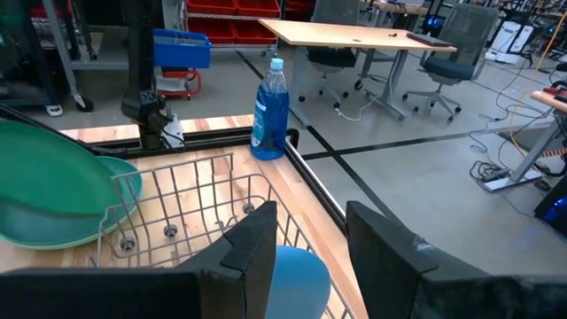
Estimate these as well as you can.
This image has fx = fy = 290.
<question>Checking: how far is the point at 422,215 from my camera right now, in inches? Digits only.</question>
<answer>74</answer>
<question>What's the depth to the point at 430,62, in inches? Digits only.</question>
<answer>121</answer>
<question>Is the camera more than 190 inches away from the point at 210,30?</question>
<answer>No</answer>
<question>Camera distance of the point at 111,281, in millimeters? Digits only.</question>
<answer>35</answer>
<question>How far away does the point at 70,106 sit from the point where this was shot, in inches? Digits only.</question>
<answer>95</answer>
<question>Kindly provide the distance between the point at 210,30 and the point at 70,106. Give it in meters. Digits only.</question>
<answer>1.83</answer>
